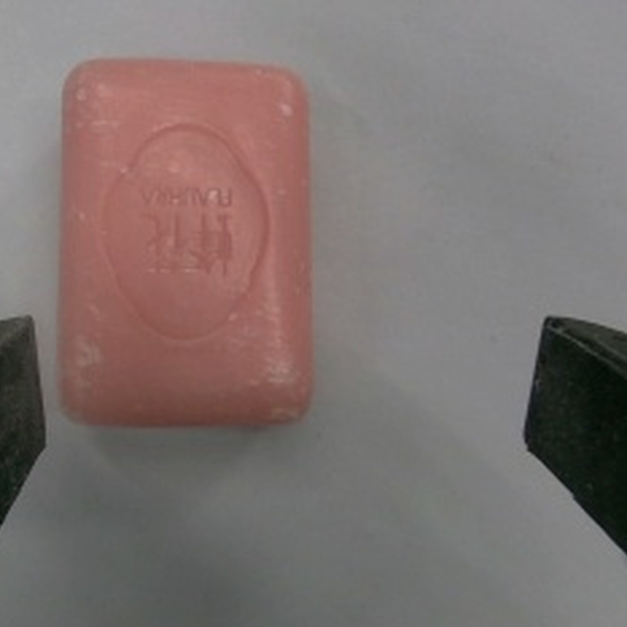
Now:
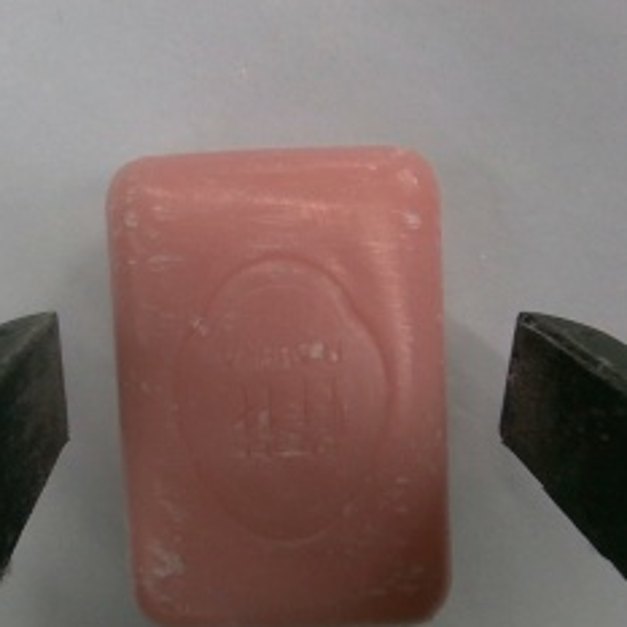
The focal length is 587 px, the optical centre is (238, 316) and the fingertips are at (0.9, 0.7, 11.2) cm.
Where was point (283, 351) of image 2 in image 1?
[188, 194]
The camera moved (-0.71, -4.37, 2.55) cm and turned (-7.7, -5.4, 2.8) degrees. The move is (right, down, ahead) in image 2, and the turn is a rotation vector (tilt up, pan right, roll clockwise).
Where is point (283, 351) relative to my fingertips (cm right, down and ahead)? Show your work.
Same point in image 1: (188, 194)
Lens distortion: small
With the camera's turn undone = (188, 194) rotated by (7.7, 5.4, -2.8) degrees = (235, 111)
Parallax in y = 111 - 351 = -240 px
Pixels from centre = 111 - 316 = -205 px
Depth = (focal length * move down - pixels from centre * move ahead) / parallax = (587 * (-4.37) - (-205) * 2.55) / (-240) = (-2565.19 - (-522.75)) / (-240) = -2042.44 / (-240) = 8.5 cm
Right of the camera = (x - centre x) * depth / focal length = (283 - 238) * 8.5 / 587 = 0.7 cm
Down from the camera = (y - centre y) * depth / focal length = (351 - 316) * 8.5 / 587 = 0.5 cm
From the fingertips = (right, down, depth) - fingertips = (0.7, 0.5, 8.5) - (0.9, 0.7, 11.2) = (-0.2, -0.2, -2.7) cm
Is that point where the fingertips would close? maybe
